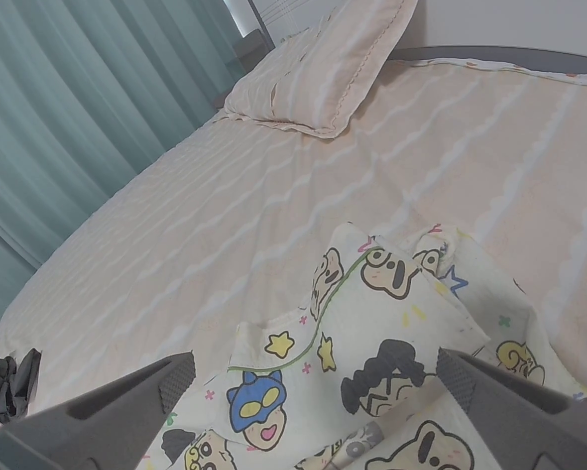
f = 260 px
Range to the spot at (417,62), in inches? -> Maybe 19.2 in.
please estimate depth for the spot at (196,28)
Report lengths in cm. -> 112.8 cm.
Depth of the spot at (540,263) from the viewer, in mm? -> Looks like 137 mm.
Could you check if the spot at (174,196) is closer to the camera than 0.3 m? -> no
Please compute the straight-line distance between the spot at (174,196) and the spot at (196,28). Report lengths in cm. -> The distance is about 122.4 cm.
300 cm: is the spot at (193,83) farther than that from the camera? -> no
